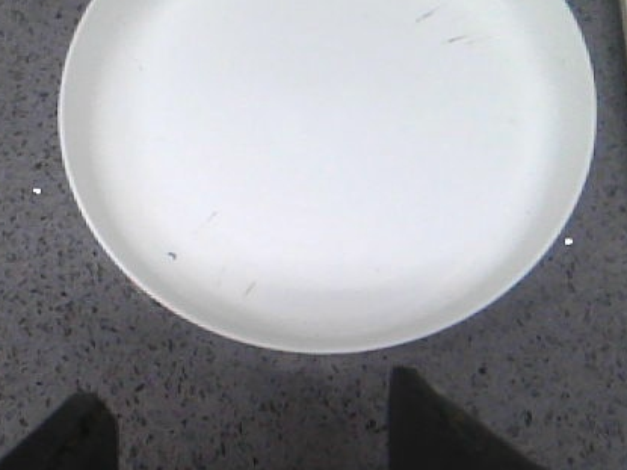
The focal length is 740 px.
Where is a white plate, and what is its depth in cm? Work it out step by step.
Position in the image: (328, 135)
Endpoints: (62, 145), (591, 145)
Size in pixels = 591 - 62 = 529 px
Physical size ≈ 17.8 cm
Distance from the camera = focal length × physical size / size in pixels = 740 × 17.8 / 529 = 24.9 cm
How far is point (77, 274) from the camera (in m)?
0.263
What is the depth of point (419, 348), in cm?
24.6
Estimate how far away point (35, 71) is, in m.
0.291
